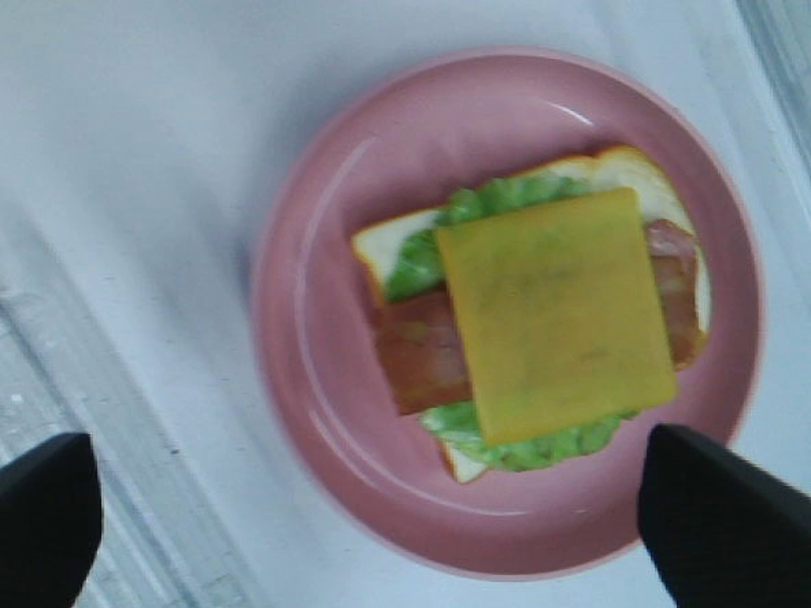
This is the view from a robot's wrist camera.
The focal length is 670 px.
**Question:** Is the plate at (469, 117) inside 40 centimeters of the manipulator's finger tips? True or false?
**Answer:** true

